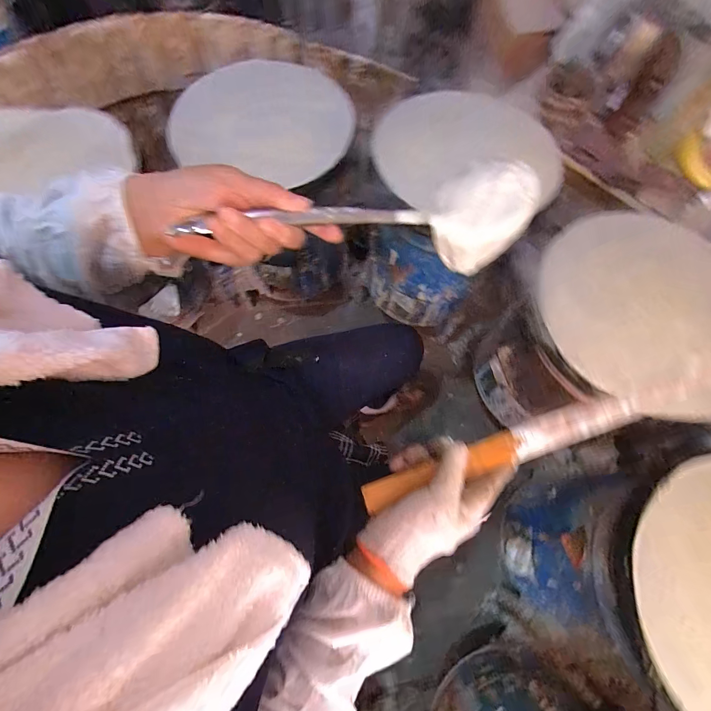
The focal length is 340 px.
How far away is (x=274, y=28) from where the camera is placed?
1.334 meters

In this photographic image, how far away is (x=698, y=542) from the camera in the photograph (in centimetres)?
48.3

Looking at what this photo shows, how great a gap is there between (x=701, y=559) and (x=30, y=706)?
70.6 cm

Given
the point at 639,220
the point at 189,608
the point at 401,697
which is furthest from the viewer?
the point at 401,697

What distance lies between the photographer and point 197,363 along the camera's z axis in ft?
1.448

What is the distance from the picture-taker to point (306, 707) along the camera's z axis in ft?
0.912

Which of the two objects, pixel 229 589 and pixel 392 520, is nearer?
pixel 229 589

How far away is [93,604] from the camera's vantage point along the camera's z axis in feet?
0.486

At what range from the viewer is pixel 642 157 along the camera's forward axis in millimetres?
879

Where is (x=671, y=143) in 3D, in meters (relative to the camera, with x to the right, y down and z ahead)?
(0.776, -0.520, 0.845)

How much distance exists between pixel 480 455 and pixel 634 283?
49.1cm

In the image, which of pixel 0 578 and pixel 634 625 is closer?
pixel 0 578

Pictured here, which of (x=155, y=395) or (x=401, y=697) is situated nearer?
(x=155, y=395)

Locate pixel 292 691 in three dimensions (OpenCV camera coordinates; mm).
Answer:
(-52, 277, 285)

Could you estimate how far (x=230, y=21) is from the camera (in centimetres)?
138.0

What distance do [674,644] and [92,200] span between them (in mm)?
819

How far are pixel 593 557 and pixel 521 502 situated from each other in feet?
0.947

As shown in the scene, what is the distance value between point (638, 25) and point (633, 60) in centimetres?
6.9

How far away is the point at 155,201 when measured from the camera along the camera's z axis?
0.290 m

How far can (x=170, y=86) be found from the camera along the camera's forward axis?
1.542 metres

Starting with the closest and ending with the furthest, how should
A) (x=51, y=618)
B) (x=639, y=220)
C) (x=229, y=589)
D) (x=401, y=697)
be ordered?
1. (x=51, y=618)
2. (x=229, y=589)
3. (x=639, y=220)
4. (x=401, y=697)

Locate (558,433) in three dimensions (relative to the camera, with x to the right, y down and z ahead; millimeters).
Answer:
(219, 84, 372)

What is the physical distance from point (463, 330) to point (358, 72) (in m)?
0.992
